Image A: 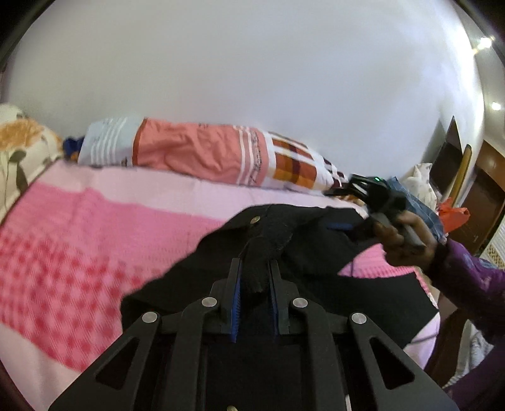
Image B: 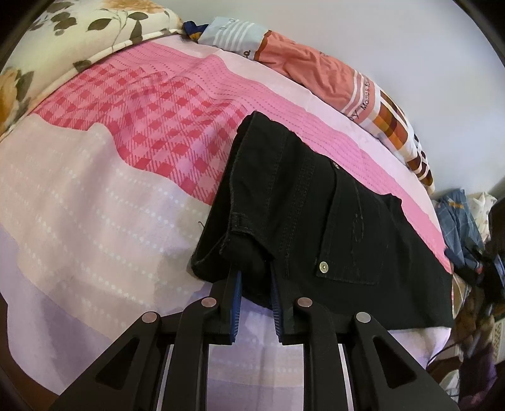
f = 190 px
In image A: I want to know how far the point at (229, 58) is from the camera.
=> Roughly 41.0 centimetres
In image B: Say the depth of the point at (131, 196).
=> Roughly 13.0 centimetres
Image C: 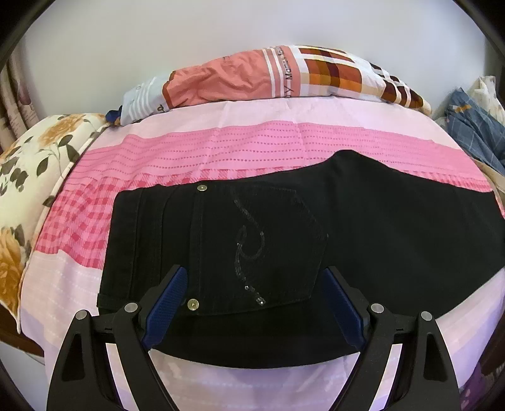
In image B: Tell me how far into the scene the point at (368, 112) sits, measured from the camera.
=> Roughly 42.3 centimetres
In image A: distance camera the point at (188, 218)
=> Roughly 31.7 centimetres
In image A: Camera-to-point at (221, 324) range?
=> Roughly 6.6 centimetres
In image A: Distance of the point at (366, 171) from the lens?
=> Roughly 85.1 centimetres
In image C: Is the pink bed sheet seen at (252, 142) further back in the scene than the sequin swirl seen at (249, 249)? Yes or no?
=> Yes
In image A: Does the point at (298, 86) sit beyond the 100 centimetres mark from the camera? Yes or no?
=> No
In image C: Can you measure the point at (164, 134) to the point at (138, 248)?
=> Roughly 29.1 centimetres
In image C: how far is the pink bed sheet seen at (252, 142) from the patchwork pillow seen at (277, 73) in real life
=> Roughly 24.9 centimetres
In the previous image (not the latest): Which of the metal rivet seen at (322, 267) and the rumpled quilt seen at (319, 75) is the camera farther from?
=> The rumpled quilt
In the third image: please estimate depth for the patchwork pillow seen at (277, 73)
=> Roughly 38.2 centimetres
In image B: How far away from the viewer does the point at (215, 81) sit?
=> Roughly 25.3 centimetres
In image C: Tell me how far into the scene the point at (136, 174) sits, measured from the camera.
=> Roughly 27.5 centimetres
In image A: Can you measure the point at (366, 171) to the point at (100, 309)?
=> Roughly 107.4 centimetres
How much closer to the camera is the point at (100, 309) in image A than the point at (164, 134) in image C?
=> 21.2 centimetres
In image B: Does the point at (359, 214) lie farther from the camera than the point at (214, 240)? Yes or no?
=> Yes
